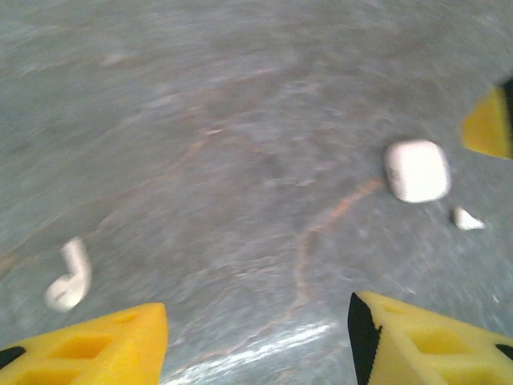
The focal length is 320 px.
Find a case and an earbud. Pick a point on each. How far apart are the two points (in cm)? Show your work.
Case: at (417, 170), depth ≈ 22.5 cm
Earbud: at (465, 218), depth ≈ 25.3 cm
Gap in the image plane ≈ 6.6 cm
Depth gap = 25.3 - 22.5 = 2.8 cm
Straight-line distance = √(gap in the image plane² + depth gap²) = √(6.6² + 2.8²) = 7.2 cm
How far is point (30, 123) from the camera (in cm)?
16.4
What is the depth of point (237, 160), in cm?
20.1
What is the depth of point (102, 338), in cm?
6.9
